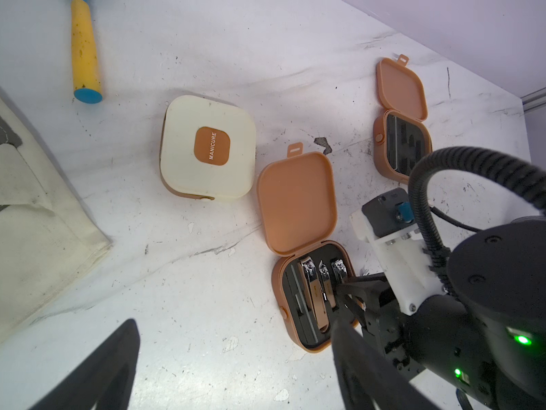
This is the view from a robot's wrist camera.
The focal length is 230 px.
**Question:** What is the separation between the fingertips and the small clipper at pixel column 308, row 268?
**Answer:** About 21.1 centimeters.

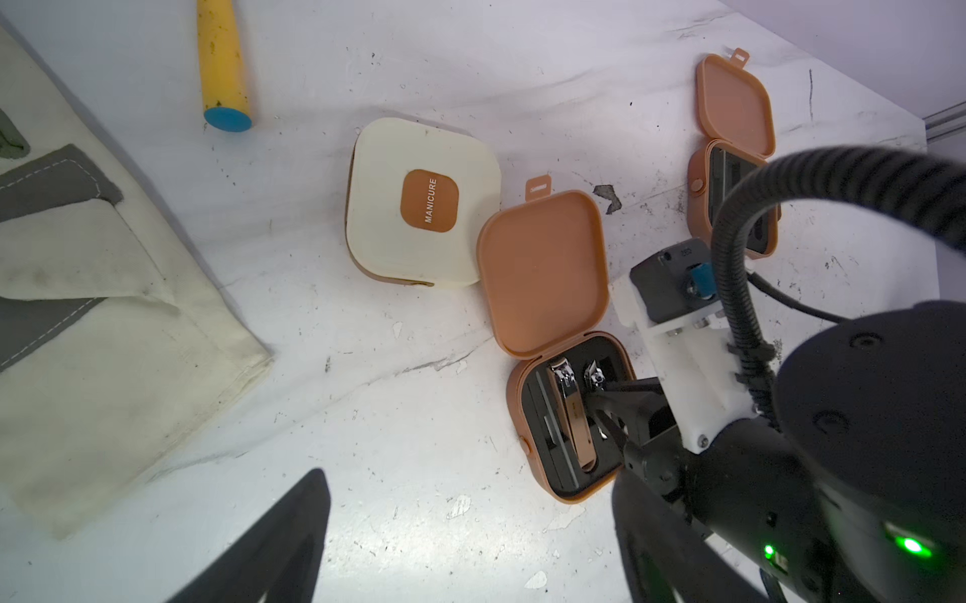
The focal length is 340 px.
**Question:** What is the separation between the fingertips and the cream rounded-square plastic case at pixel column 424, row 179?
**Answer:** About 19.8 centimeters.

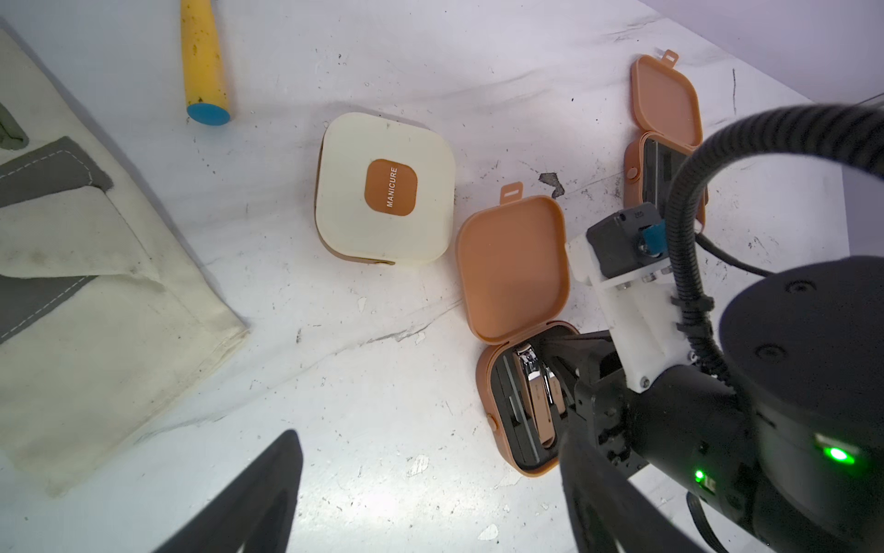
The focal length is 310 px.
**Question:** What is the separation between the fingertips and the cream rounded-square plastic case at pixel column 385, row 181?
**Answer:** About 19.2 centimeters.

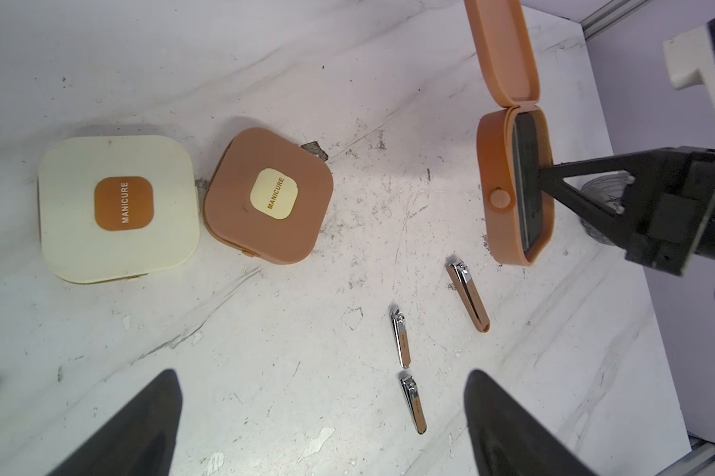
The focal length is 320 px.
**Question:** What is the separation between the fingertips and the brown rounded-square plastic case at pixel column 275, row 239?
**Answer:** About 20.1 centimeters.

